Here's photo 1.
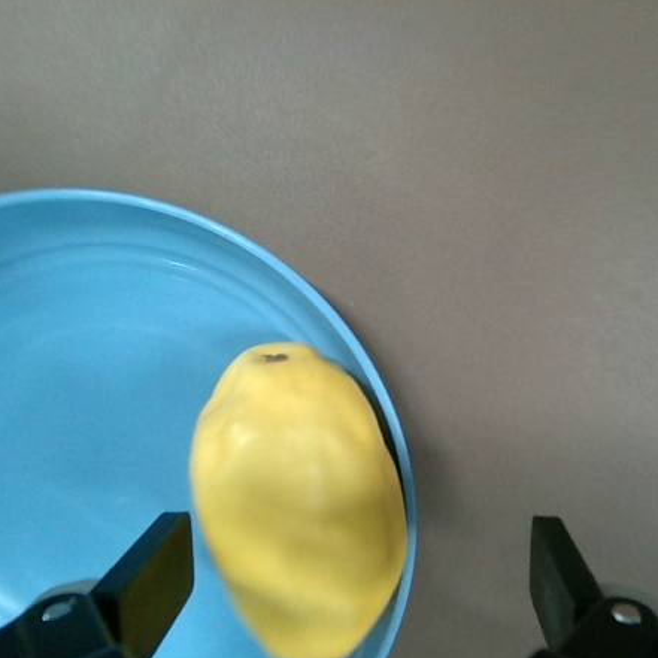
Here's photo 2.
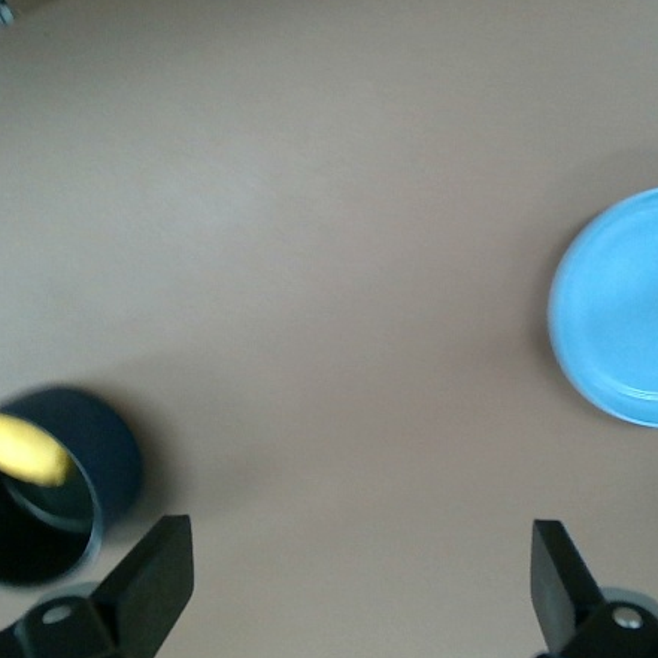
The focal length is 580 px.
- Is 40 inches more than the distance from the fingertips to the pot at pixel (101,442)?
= Yes
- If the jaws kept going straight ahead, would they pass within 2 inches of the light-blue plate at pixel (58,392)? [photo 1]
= No
